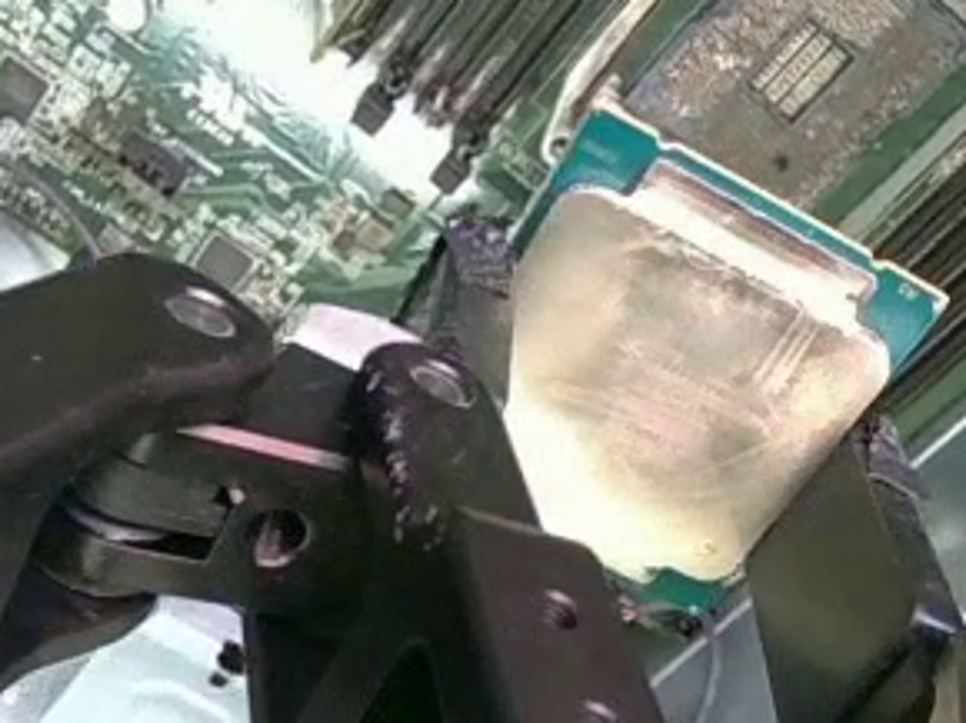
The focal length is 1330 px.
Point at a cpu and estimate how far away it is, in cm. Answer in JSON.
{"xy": [694, 351], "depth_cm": 14.3}
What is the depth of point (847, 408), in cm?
14.8
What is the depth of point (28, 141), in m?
0.299
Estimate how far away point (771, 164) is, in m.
0.296
